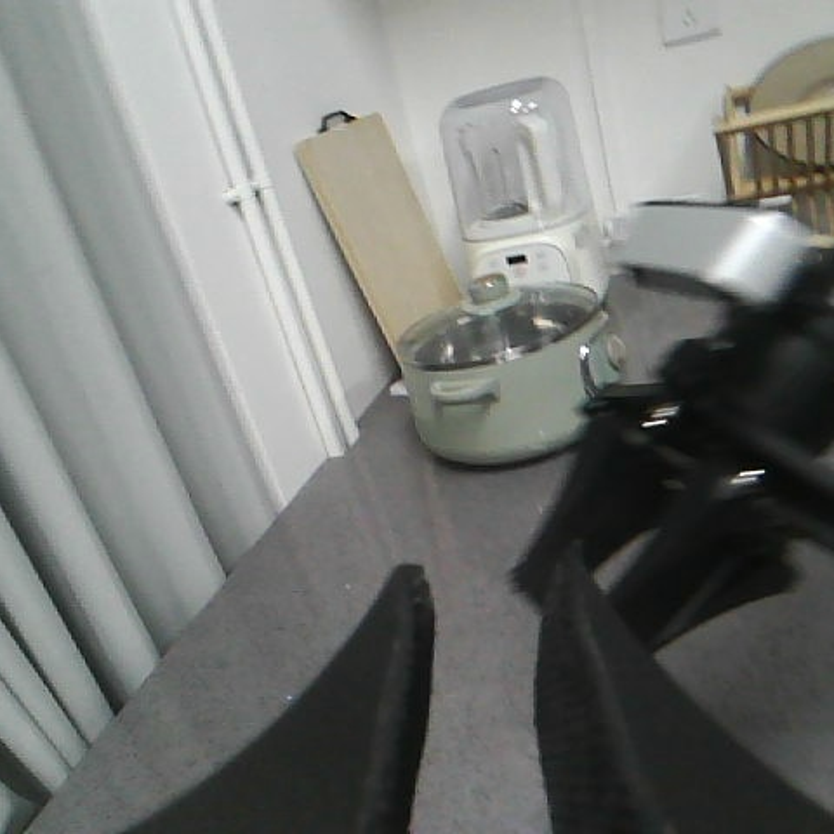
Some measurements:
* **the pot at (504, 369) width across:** 23 cm
